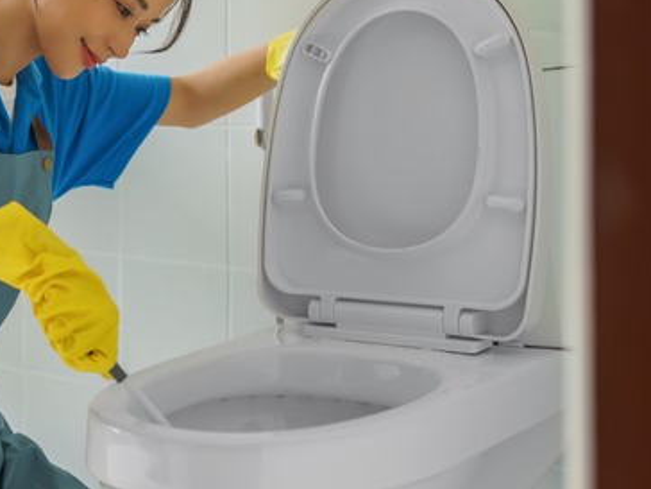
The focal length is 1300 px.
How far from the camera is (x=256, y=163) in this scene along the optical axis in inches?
66.7

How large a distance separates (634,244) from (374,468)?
2.78 feet

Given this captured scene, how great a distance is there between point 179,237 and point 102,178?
183 mm

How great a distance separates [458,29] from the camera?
1.39 m

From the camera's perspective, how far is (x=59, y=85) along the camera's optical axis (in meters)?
1.51

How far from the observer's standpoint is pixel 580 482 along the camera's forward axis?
0.87ft

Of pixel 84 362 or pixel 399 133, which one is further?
pixel 399 133

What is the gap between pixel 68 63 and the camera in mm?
1381

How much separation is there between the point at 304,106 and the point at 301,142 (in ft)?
0.14

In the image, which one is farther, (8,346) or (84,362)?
(8,346)

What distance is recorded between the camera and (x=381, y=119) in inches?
58.1

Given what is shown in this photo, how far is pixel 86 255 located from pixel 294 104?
0.52 meters

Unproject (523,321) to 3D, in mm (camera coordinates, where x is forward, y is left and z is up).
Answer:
(1366, -202, -79)

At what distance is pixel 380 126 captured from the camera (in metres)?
1.48

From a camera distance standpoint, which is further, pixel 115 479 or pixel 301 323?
pixel 301 323

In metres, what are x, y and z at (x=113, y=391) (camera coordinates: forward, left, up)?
(1.18, 0.20, -0.14)

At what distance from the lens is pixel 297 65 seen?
149 cm

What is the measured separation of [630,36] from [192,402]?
110 centimetres

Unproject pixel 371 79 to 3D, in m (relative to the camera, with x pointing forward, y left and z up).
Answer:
(1.48, -0.05, 0.19)

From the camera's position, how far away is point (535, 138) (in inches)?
53.4

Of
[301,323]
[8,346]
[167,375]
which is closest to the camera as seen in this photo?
[167,375]

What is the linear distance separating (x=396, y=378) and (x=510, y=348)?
14cm

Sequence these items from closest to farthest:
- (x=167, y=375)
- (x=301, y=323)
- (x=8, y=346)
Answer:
1. (x=167, y=375)
2. (x=301, y=323)
3. (x=8, y=346)
